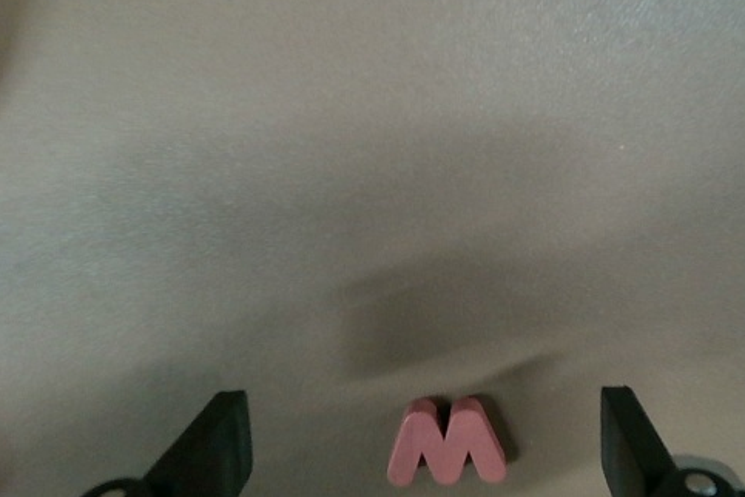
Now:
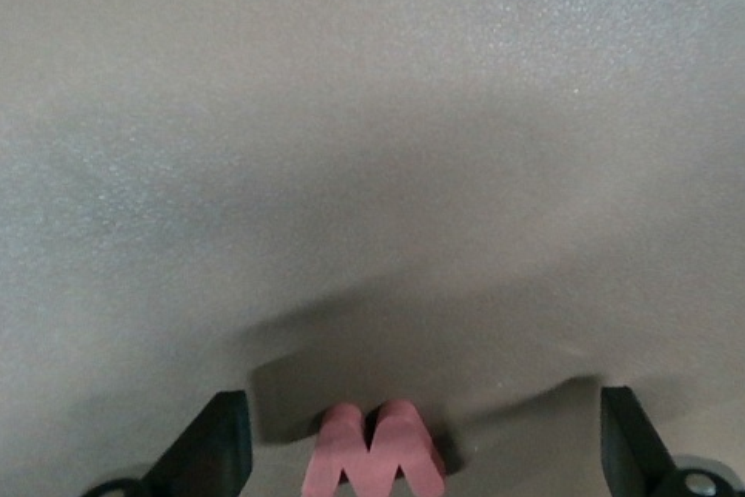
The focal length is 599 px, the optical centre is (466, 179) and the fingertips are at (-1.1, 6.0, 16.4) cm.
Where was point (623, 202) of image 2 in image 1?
[625, 207]
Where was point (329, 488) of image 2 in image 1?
[410, 469]
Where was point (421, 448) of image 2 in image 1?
[487, 437]
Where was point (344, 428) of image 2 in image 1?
[423, 418]
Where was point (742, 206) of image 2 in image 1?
[738, 214]
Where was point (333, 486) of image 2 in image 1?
[414, 468]
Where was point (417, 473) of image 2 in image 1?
[483, 459]
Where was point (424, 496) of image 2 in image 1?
[489, 479]
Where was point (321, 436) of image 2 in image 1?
[404, 424]
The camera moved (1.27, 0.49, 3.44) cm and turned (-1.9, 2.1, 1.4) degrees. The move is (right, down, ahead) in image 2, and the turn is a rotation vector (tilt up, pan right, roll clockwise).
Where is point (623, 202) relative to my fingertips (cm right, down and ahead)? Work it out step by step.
In image 1: (625, 207)
Lens distortion: too large to triangulate
Depth ~ 14.6 cm
Right of the camera = (x - centre x) * depth / focal length = (623 - 466) * 14.6 / 599 = 3.8 cm
Down from the camera = (y - centre y) * depth / focal length = (202 - 179) * 14.6 / 599 = 0.6 cm
Offset = (right, down, depth) - fingertips = (3.8, 0.6, 14.6) - (-1.1, 6.0, 16.4) = (4.9, -5.4, -1.8) cm
Between the fingers? no
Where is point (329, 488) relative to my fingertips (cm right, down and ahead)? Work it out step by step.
In image 1: (410, 469)
Lens distortion: small
Corrected for the turn = (410, 469) rotated by (1.9, -2.1, -1.4) degrees = (396, 447)
Shift in x = 396 - 329 = 67 px
Pixels from centre = 396 - 466 = -70 px
Depth = (focal length * move right - pixels from centre * move ahead) / shift = (599 * 1.27 - (-70) * 3.44) / 67 = (760.73 - (-240.8)) / 67 = 1001.53 / 67 = 14.9 cm
Right of the camera = (x - centre x) * depth / focal length = (329 - 466) * 14.9 / 599 = -3.4 cm
Down from the camera = (y - centre y) * depth / focal length = (488 - 179) * 14.9 / 599 = 7.7 cm
Offset = (right, down, depth) - fingertips = (-3.4, 7.7, 14.9) - (-1.1, 6.0, 16.4) = (-2.3, 1.7, -1.5) cm
Between the fingers? maybe
